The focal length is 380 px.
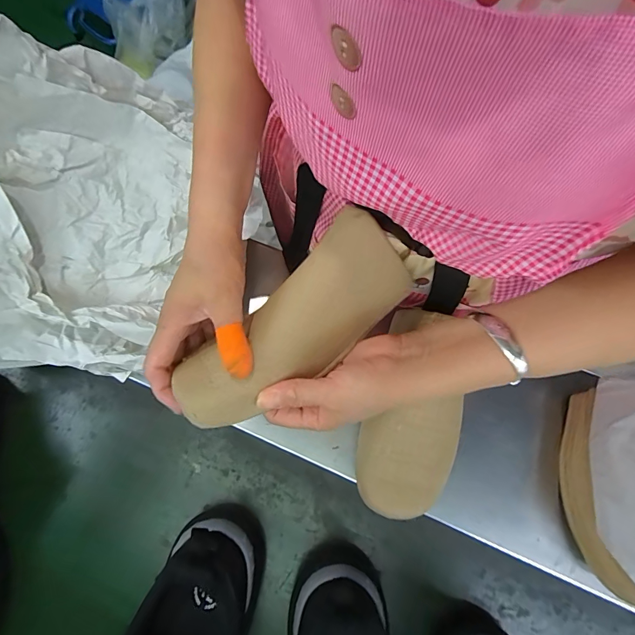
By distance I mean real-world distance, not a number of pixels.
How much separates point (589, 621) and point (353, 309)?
447 mm

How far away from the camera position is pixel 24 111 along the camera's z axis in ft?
1.399

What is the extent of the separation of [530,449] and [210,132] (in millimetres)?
499

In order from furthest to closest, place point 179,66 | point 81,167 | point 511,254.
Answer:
1. point 179,66
2. point 81,167
3. point 511,254

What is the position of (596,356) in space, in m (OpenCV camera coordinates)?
(0.183, 0.026, 0.248)

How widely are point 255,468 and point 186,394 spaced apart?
227 mm

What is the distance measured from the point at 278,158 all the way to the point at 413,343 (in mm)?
274

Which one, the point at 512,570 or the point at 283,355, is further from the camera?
the point at 512,570

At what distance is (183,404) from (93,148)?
14.52 inches

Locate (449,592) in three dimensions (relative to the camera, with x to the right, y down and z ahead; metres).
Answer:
(0.151, 0.314, 0.430)

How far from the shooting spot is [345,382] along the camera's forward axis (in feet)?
0.861

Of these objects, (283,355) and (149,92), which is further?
(149,92)

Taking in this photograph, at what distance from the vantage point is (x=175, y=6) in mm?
1247

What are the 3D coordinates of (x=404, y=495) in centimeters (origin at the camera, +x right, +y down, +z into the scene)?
(8.6, 17.5, 36.9)

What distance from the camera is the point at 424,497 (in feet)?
1.221

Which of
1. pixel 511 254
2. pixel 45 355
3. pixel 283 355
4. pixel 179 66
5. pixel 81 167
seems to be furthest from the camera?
pixel 179 66

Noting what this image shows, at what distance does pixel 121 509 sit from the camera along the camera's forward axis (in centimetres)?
54.1

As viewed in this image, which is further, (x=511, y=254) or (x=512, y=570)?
(x=512, y=570)

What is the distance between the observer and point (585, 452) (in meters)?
0.407

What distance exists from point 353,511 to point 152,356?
1.048 ft

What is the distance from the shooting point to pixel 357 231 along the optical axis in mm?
290

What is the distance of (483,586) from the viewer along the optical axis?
42.6 centimetres

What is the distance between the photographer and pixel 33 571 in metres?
0.454
